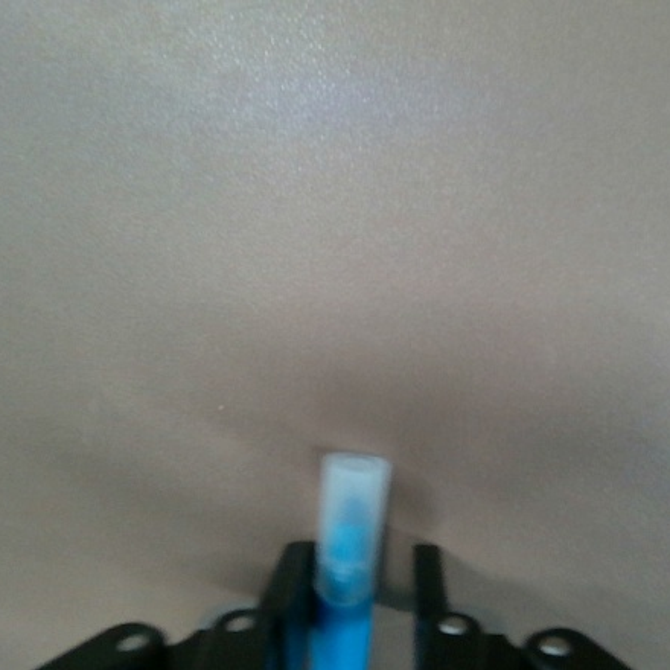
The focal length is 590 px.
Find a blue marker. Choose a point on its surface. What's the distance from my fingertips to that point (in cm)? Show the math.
Where the fingertips would meet: at (363, 582), depth ≈ 16.4 cm
Blue marker: at (354, 478), depth ≈ 14.4 cm
Ahead = object depth - fingertip depth = 14.4 - 16.4 = -2.0 cm
Right of the fingertips ≈ -0.1 cm
Down from the fingertips ≈ -3.3 cm
Distance = √(ahead² + right² + down²) = √((-2.0)² + (-0.1)² + (-3.3)²) = 3.9 cm
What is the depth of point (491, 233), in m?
0.141
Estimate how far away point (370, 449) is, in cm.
15.2
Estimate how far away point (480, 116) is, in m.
0.136
